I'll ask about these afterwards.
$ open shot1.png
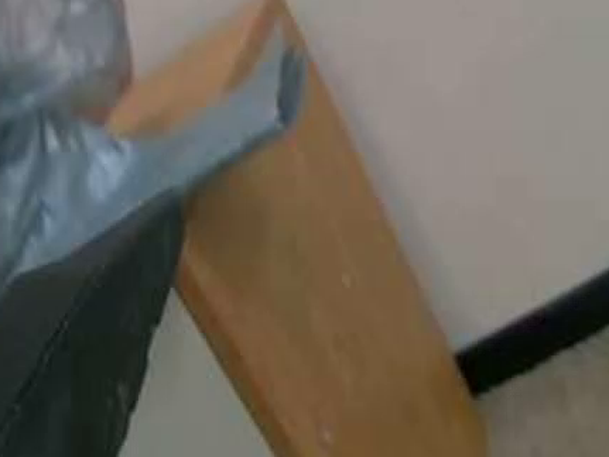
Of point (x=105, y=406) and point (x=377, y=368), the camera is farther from point (x=377, y=368).
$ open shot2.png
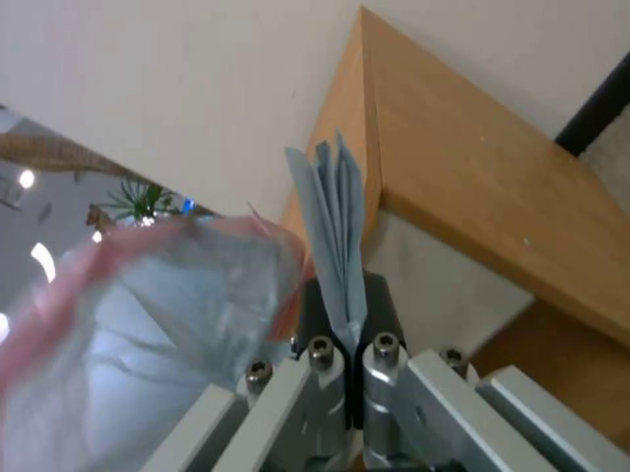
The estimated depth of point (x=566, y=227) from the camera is 350 mm.
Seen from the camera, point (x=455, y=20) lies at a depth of 474 mm.
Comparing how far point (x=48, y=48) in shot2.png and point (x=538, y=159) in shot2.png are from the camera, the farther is point (x=48, y=48) in shot2.png.
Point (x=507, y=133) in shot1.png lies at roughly 689 mm from the camera.
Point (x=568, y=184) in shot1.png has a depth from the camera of 707 mm.
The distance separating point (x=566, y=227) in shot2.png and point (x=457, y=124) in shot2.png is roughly 145 mm.
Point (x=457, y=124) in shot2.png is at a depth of 368 mm.
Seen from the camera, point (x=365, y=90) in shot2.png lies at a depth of 302 mm.
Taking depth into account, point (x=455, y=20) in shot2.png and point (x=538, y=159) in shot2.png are 194 mm apart.
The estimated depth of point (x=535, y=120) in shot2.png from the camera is 552 mm.
